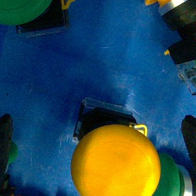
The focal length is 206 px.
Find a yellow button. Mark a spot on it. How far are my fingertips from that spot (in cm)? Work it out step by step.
Where the fingertips would meet: pixel (93, 118), depth: about 10.2 cm
Yellow button: pixel (115, 164), depth: about 8.2 cm
Ahead = object depth - fingertip depth = 8.2 - 10.2 = -2.0 cm
Right of the fingertips: about 0.7 cm
Down from the fingertips: about 1.5 cm
Straight-line distance = sqrt(ahead^2 + right^2 + down^2) = sqrt((-2.0)^2 + 0.7^2 + 1.5^2) = 2.6 cm
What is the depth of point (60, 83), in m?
0.154
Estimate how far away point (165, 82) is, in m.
0.155
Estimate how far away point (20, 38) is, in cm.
15.4
